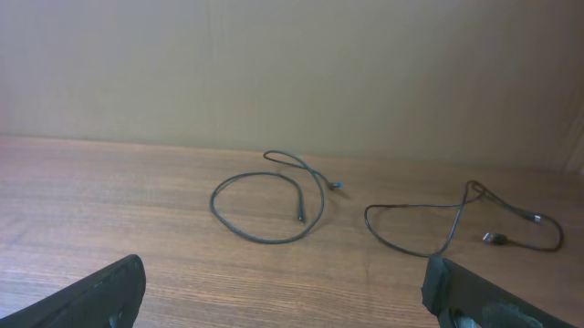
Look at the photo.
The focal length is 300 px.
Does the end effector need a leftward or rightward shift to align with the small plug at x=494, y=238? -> Right.
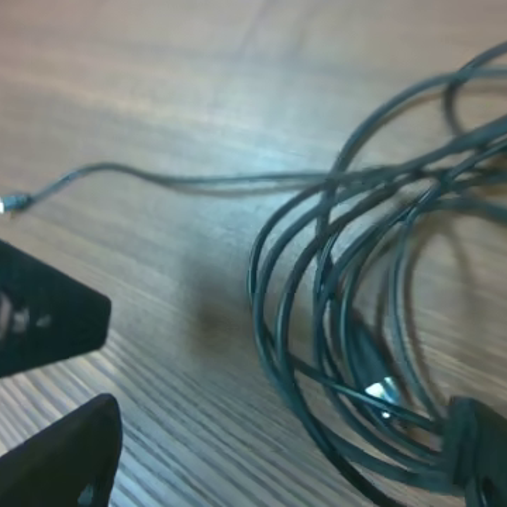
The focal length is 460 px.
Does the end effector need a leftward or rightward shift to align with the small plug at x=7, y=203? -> Left.
